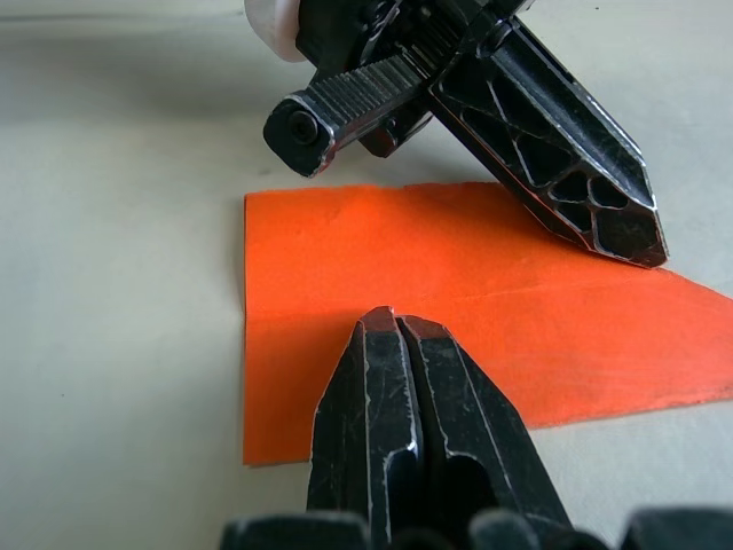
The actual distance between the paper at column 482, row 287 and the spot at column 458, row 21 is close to 6.3 cm.
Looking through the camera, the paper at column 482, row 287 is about 11.3 cm away.
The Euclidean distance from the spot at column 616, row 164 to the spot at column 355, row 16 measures 7.1 cm.
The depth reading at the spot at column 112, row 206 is 13.2 cm.
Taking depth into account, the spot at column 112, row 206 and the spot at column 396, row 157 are 8.7 cm apart.
